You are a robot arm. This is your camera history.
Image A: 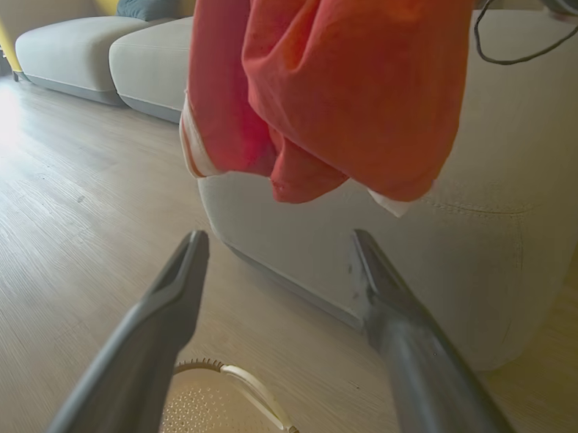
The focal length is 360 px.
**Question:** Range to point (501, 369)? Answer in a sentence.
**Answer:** The camera is 59.0 centimetres from point (501, 369).

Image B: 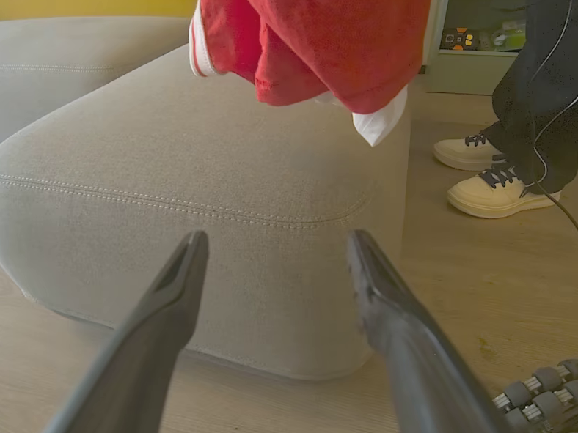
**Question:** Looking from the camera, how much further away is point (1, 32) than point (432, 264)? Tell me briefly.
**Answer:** About 24.0 centimetres.

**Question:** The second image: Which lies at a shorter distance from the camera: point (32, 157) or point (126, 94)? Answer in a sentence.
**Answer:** It's point (32, 157).

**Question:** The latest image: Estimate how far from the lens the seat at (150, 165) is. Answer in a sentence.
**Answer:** The camera is 40.5 centimetres from the seat at (150, 165).

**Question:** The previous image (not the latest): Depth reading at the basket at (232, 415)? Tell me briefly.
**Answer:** Around 50.3 centimetres.

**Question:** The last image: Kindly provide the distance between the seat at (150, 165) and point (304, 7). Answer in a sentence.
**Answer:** I'd say 29.9 centimetres.

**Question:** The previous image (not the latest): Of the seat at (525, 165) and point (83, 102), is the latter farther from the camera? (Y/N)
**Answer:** Y

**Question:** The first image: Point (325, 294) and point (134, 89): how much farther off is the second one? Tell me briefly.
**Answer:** Roughly 84.9 centimetres.

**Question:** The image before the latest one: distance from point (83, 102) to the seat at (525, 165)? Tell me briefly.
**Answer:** Best guess: 201.4 centimetres.

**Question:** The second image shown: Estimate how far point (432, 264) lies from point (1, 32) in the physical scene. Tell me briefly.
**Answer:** About 136.6 centimetres, straight-line.

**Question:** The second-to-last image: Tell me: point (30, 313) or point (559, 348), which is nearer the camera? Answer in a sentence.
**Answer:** It looks like point (559, 348) is nearer.

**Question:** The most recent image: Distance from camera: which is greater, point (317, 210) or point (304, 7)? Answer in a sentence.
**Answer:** I think point (317, 210).

